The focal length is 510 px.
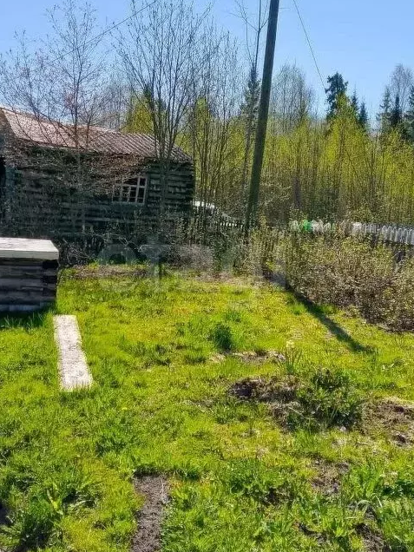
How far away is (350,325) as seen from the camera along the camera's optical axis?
7.73m

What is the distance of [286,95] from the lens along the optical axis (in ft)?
117

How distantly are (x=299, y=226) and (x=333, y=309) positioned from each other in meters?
3.00

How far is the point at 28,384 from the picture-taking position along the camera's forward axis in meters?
4.71

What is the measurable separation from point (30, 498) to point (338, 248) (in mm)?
7106

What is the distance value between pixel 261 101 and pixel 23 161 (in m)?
5.73

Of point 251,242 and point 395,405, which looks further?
point 251,242

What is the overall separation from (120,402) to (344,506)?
2.13 meters

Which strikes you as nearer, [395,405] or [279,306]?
[395,405]

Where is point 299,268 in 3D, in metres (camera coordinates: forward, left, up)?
(9.64, -1.73, 0.14)

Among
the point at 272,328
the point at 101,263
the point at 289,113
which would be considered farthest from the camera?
the point at 289,113

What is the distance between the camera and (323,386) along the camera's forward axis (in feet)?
16.4

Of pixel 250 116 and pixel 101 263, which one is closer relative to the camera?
pixel 101 263

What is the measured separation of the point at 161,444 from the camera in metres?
3.93

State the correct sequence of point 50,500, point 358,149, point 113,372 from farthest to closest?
point 358,149 > point 113,372 > point 50,500

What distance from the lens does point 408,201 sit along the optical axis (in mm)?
24065

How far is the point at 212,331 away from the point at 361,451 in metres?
2.95

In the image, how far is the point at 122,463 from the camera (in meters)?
3.63

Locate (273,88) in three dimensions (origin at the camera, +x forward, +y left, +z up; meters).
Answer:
(32.70, -4.25, 11.99)

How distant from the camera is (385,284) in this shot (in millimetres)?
8503

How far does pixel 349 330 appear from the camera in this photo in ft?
24.5

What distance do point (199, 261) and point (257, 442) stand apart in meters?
7.48

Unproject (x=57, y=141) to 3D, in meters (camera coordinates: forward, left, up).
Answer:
(12.52, 3.68, 3.33)
